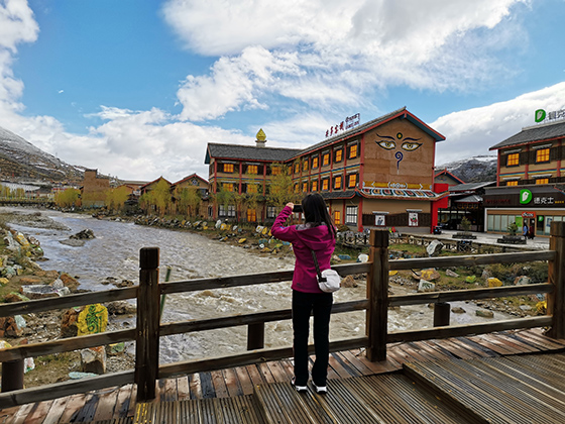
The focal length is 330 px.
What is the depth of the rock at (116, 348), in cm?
654.7
